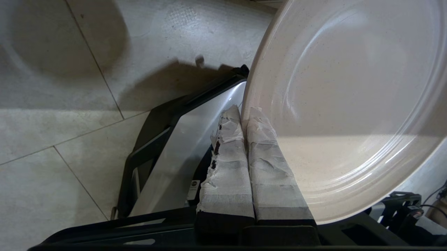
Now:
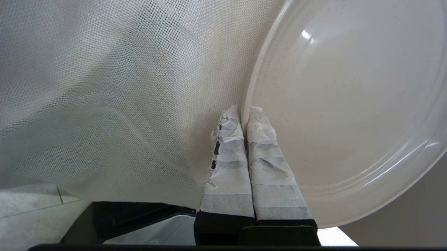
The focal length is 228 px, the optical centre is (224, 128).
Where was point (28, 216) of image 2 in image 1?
[98, 134]
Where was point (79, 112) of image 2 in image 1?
out of view
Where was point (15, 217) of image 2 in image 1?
[87, 136]
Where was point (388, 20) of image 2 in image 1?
out of view
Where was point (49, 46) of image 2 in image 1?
out of view
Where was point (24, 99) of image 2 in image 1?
out of view
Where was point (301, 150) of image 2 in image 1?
out of view
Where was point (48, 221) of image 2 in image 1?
[116, 138]
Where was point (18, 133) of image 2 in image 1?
out of view
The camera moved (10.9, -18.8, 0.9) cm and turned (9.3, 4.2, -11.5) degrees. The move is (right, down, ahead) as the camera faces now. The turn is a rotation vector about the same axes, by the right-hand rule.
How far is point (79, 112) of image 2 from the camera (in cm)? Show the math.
Same point in image 1: out of view, so can't triangulate
Estimated depth ≈ 10.3 cm
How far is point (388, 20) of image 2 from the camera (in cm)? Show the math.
Same point in image 1: out of view, so can't triangulate
Estimated depth ≈ 15.6 cm
